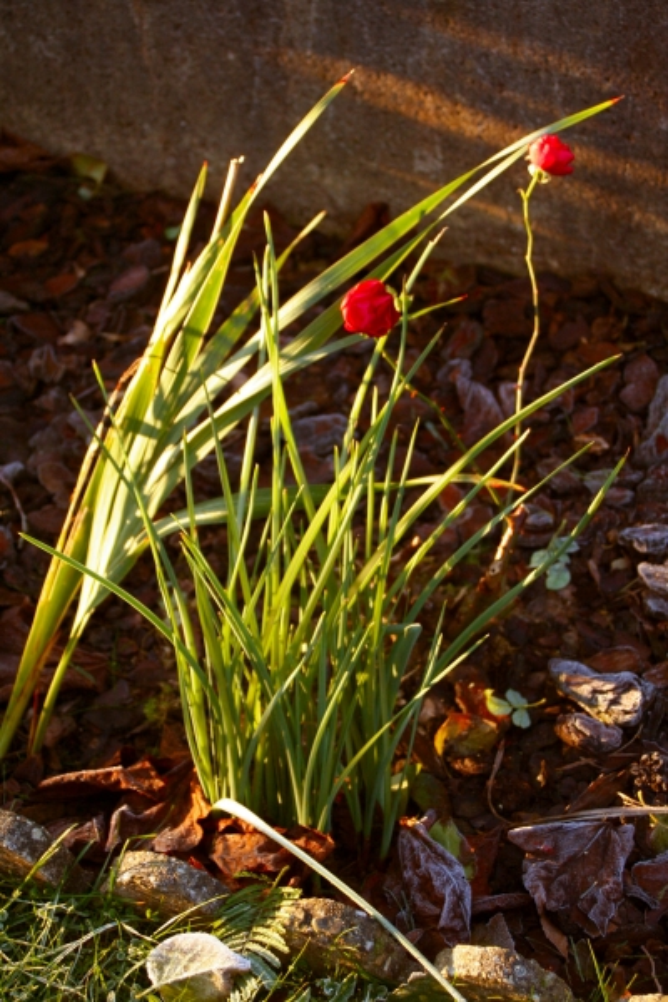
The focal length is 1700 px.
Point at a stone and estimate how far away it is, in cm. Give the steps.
Location: (343, 941)
Edges: (281, 915), (421, 969)
Size in pixels = √((421 - 281)² + (969 - 915)²) = 150 px
Actual size ≈ 10.9 cm
Distance = focal length × actual size / size in pixels = 1700 × 10.9 / 150 = 123.5 cm
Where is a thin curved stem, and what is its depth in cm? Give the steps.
Location: (536, 318)
Edges: (513, 481), (536, 171)
Size in pixels = √((536 - 513)² + (481 - 171)²) = 311 px
Actual size ≈ 24.6 cm
Distance = focal length × actual size / size in pixels = 1700 × 24.6 / 311 = 134.5 cm
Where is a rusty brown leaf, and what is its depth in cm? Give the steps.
Location: (576, 867)
Edges: (508, 834), (623, 892)
Size in pixels = √((623 - 508)² + (892 - 834)²) = 129 px
Actual size ≈ 10.0 cm
Distance = focal length × actual size / size in pixels = 1700 × 10.0 / 129 = 131.8 cm
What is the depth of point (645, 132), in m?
1.667
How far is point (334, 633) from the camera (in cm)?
129.2
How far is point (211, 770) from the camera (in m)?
1.325
